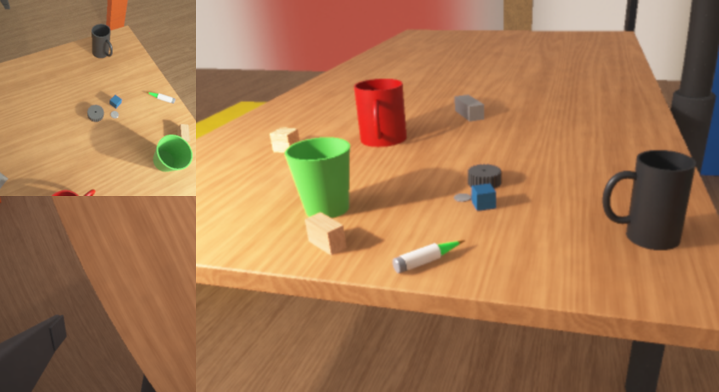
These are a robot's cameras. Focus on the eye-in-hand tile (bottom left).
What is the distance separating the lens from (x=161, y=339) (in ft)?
1.265

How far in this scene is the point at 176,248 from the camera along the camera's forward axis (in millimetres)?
332

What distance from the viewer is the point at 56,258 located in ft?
4.696

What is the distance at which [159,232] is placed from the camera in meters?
0.334

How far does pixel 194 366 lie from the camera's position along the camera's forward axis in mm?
383

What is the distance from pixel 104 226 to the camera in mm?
360

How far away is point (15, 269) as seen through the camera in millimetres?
1566

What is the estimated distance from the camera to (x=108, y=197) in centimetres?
34.4
